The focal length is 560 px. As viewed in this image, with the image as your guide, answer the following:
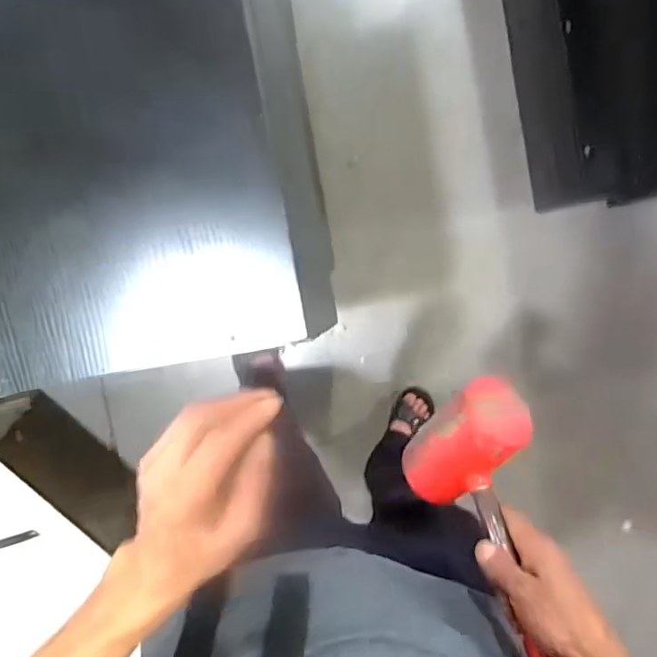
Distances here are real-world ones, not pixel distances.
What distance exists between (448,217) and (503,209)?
0.144 metres

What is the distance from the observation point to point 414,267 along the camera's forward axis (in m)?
1.276

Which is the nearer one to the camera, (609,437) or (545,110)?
(545,110)

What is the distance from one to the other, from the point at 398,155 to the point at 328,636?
0.997 metres

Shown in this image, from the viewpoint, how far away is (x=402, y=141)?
3.918ft

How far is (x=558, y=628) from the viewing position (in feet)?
1.341

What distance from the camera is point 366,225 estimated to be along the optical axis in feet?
4.122

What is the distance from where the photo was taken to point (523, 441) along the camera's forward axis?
50.0cm

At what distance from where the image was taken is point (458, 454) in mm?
499

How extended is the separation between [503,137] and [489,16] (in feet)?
0.877

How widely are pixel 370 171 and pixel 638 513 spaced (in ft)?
5.039

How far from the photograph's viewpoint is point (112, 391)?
1.412 metres

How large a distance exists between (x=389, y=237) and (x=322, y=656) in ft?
3.164

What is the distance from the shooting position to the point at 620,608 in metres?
1.972

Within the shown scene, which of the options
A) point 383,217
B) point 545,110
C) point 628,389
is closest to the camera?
point 545,110

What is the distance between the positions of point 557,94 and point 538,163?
0.154 metres

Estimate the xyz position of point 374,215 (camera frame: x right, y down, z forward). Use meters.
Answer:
(0.105, -0.249, 1.248)

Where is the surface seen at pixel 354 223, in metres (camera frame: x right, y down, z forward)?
(0.061, -0.234, 1.256)

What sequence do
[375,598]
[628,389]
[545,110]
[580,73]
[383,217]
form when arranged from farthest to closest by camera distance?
[628,389], [383,217], [545,110], [580,73], [375,598]

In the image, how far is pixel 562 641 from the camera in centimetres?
40.7

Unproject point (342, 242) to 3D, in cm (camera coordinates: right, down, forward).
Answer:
(3.3, -19.2, 126.4)

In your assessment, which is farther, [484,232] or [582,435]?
[582,435]

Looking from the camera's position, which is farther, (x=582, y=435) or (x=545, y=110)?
(x=582, y=435)
